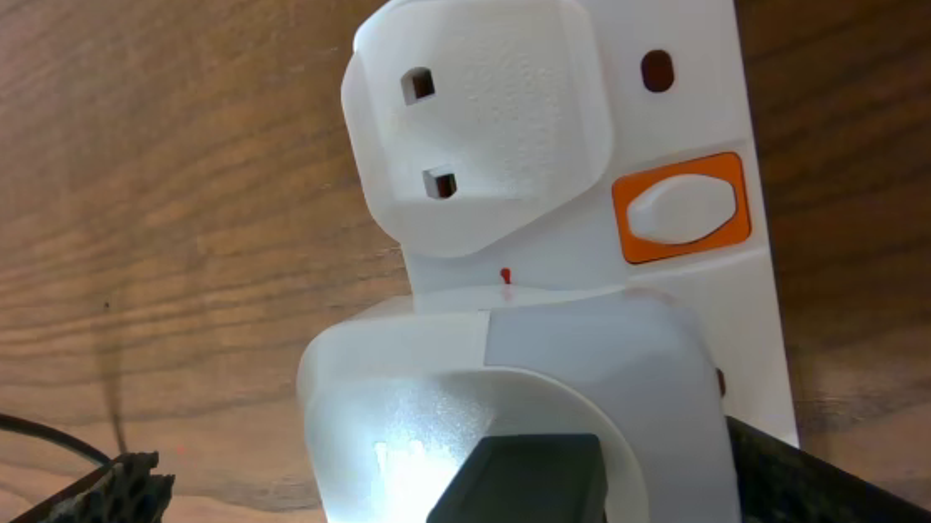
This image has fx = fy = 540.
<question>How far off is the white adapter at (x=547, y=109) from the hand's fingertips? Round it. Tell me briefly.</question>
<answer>Something like 7 cm.</answer>
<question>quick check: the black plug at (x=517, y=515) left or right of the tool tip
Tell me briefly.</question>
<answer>Right, no doubt.</answer>
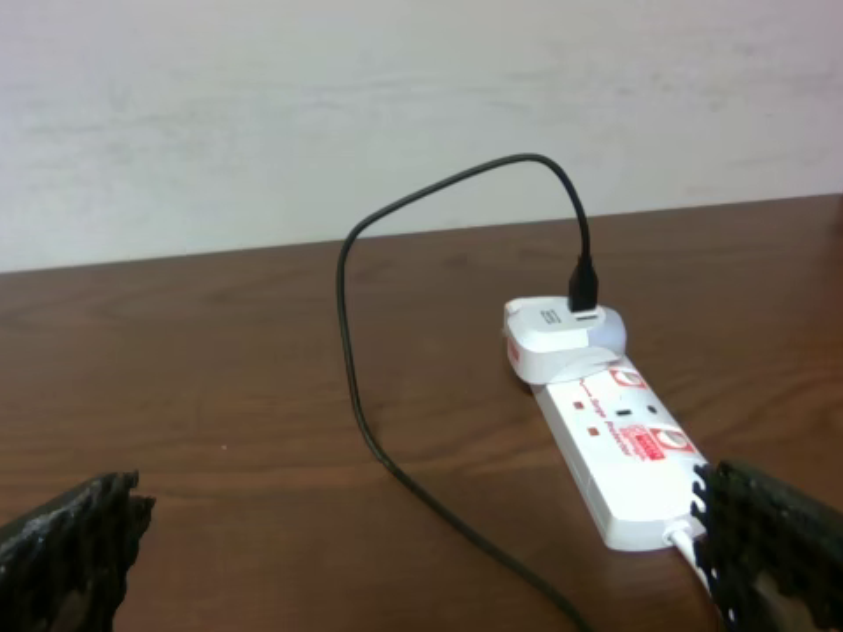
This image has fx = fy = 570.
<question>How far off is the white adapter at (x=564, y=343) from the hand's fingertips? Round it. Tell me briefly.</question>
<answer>Something like 26 cm.</answer>
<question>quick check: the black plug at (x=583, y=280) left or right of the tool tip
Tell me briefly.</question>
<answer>Right, no doubt.</answer>
